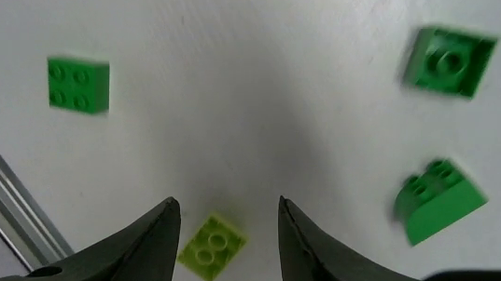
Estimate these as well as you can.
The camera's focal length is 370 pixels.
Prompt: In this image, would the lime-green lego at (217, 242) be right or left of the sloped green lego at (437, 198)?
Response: Left

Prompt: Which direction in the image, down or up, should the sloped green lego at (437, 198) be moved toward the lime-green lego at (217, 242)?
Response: Down

